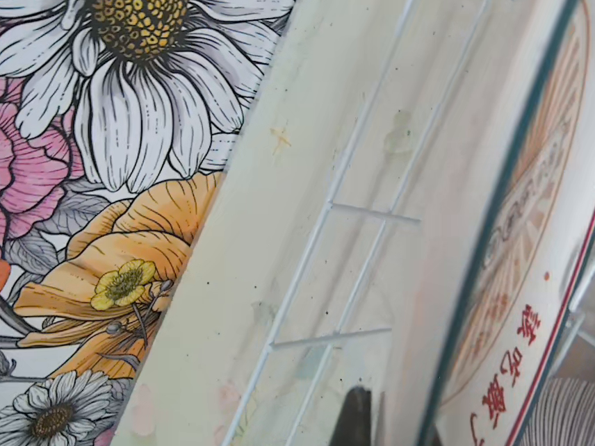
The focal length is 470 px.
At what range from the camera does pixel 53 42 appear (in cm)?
37.6

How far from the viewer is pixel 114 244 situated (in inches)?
20.29

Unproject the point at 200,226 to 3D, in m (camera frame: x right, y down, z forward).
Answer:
(-0.102, -0.001, 0.563)

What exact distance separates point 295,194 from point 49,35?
218 millimetres

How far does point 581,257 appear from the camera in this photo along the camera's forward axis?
0.566 feet

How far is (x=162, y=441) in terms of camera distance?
0.560 meters

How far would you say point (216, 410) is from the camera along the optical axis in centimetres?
50.0

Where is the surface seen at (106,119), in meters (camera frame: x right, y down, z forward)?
(-0.159, -0.087, 0.434)

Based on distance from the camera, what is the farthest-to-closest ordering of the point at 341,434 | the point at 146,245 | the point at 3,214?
the point at 146,245 → the point at 3,214 → the point at 341,434

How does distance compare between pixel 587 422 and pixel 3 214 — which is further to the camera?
pixel 3 214

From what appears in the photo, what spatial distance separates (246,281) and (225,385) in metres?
0.095

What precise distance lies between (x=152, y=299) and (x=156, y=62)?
268 millimetres

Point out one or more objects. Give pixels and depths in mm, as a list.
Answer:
- sunburst plate [523, 194]: 142 mm

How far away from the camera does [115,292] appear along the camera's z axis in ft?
1.811

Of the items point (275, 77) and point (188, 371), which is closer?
point (275, 77)

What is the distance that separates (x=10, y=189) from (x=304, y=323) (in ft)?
0.843

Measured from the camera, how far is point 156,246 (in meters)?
0.548

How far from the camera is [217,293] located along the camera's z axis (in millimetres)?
507
